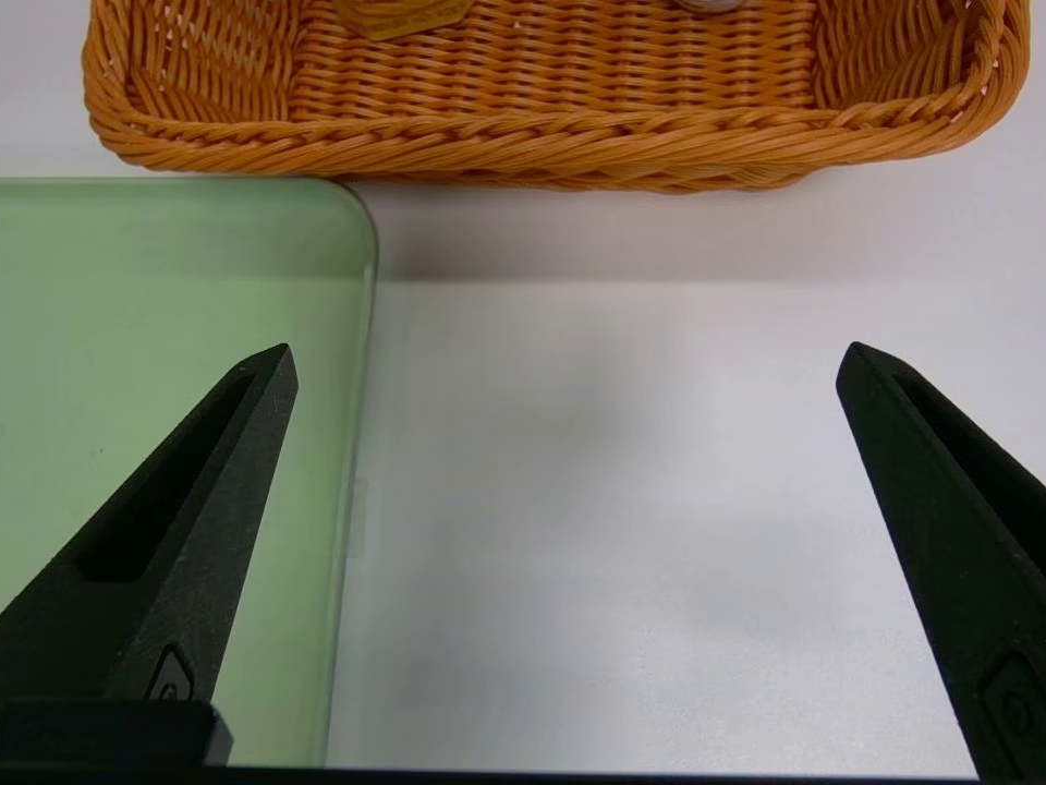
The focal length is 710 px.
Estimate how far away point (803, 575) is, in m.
0.259
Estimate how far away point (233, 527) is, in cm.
9.1
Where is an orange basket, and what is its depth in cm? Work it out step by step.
Location: (551, 131)
Edge pixels: (84, 97), (1017, 97)
Apparent span = 1017 − 84 = 933 px
Physical span ≈ 28.8 cm
Depth = focal length × physical span / apparent span = 710 × 28.8 / 933 = 21.9 cm
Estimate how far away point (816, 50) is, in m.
0.287
